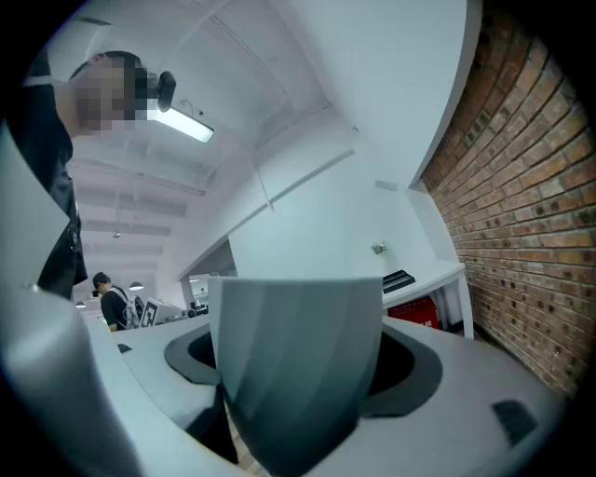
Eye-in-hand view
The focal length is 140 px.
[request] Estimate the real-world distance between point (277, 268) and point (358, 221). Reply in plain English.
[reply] From point (277, 268) to point (358, 221) it is 3.7 feet.
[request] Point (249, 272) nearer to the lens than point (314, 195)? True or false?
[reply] False.
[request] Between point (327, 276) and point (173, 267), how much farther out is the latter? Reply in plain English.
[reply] The depth of point (173, 267) exceeds that of point (327, 276) by 6.9 feet.
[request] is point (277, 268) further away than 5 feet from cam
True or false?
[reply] True.
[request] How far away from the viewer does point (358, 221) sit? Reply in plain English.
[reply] Point (358, 221) has a depth from the camera of 4.5 feet.
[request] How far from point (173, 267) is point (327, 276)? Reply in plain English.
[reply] The segment joining point (327, 276) and point (173, 267) has a length of 15.9 feet.
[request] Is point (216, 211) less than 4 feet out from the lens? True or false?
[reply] False.
